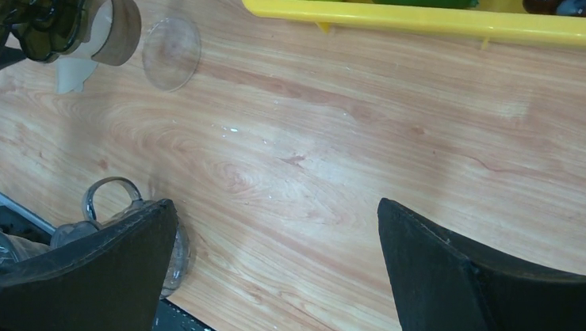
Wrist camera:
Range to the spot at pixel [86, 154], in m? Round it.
It's 0.43 m away.
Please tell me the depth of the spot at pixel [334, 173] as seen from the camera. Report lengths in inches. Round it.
Estimated at 12 in.
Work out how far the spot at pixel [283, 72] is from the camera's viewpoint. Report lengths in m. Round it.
That's 0.33 m.
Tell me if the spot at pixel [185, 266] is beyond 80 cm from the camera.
Nope.
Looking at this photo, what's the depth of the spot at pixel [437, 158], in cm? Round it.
Looks like 28 cm.
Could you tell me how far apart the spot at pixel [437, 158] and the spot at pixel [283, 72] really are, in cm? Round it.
Roughly 16 cm.
